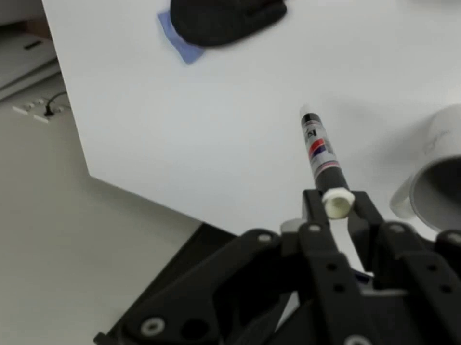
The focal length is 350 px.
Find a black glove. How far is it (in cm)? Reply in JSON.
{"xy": [223, 22], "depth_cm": 40.6}
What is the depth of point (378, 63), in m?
0.390
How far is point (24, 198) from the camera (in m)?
0.937
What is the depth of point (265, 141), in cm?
50.6
